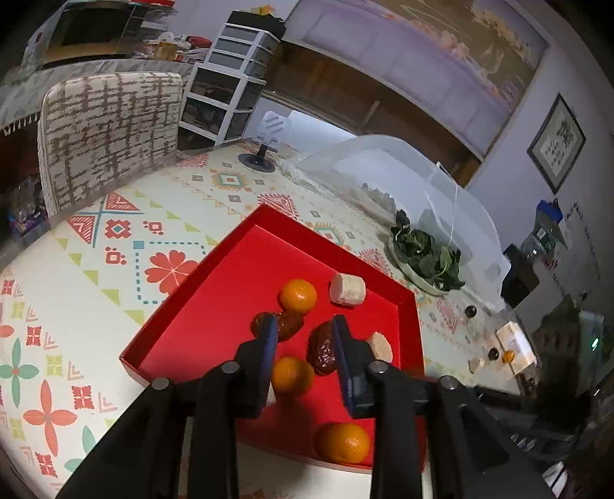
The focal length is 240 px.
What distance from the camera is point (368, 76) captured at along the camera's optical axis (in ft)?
3.358

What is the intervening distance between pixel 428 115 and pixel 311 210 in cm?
124.8

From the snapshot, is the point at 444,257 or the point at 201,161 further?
the point at 444,257

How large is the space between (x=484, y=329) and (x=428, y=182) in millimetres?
396

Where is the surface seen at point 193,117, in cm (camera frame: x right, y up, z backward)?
(-68.2, 86.8, -112.7)

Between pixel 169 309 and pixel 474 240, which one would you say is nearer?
pixel 169 309

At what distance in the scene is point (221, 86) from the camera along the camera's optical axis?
1.010 meters

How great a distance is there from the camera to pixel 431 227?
0.499 m

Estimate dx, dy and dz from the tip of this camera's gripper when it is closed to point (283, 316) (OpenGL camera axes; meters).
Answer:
(-0.018, -0.012, -0.062)

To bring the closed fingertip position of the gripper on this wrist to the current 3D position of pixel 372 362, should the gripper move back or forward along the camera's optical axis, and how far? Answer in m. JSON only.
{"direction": "back", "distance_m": 0.052}

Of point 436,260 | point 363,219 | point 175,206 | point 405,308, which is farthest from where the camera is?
point 363,219

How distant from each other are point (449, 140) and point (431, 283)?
1372mm

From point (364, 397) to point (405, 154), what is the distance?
587 millimetres

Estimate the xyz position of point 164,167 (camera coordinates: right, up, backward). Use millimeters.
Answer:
(-215, 141, -294)

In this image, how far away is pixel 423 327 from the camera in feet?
1.022

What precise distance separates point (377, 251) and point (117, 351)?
1.312ft

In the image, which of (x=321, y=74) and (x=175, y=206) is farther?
(x=321, y=74)

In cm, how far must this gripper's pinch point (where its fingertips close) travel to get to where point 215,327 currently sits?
8.5

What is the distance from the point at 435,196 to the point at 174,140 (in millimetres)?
725

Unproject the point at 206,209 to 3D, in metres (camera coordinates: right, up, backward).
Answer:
(-0.124, 0.065, -0.274)

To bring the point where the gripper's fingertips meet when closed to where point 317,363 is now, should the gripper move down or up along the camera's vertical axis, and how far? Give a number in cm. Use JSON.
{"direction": "down", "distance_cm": 4.8}

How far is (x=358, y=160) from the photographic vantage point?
0.487 meters

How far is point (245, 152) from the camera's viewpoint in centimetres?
46.4

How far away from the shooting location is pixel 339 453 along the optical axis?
0.374ft

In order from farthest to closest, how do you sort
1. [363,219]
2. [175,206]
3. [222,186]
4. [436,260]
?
[363,219]
[436,260]
[222,186]
[175,206]

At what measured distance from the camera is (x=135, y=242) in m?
0.188

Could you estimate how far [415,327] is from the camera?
0.817 feet
